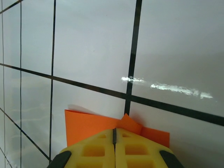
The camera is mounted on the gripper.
**Guess how far the paper at (84,122) is from the lens. Measure in inches. Reply in plain English.**
The paper at (84,122) appears at a camera distance of 4.6 inches.

**Estimate depth: the spot at (145,116). Measure in inches. Reply in plain English.**
Relative to the camera, the spot at (145,116) sits at a depth of 3.2 inches.

**From the camera's viewpoint, is the spot at (100,42) closer in than the spot at (201,62)? Write 1 for yes and 0 for no.**
0

